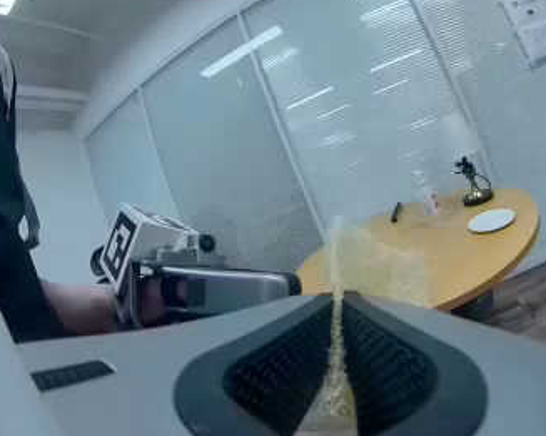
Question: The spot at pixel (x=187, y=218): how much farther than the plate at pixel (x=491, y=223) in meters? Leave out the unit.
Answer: 1.48

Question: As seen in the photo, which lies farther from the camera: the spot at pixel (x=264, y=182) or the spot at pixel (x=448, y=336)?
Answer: spot at pixel (x=264, y=182)

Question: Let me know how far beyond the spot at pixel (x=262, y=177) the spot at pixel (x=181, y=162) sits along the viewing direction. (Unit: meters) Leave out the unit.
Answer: 0.27

